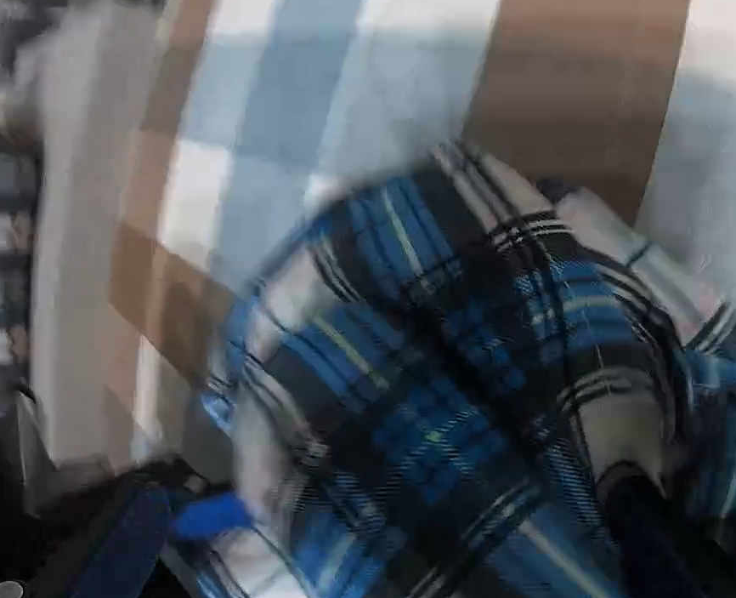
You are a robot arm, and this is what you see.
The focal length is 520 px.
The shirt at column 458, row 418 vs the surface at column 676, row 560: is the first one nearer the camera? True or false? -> False
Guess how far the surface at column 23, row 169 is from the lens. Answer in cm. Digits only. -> 37.4
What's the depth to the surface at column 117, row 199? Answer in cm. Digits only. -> 36.5
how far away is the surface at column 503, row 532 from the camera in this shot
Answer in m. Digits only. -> 0.095
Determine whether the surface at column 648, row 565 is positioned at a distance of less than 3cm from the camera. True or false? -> False
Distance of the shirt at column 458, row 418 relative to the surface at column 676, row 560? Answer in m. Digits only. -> 0.056
